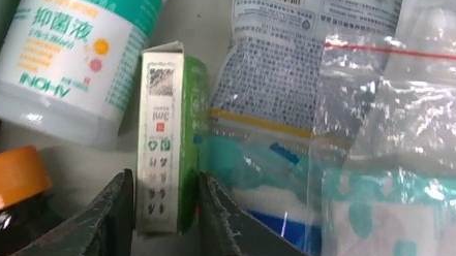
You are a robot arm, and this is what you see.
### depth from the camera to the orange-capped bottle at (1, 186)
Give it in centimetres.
12.6 cm

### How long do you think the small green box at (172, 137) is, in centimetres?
5.9 cm

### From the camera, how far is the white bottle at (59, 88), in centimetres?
12.7 cm

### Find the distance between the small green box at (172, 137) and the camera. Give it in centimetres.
13.6 cm

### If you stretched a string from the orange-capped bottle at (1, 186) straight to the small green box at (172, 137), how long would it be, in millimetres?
51 mm

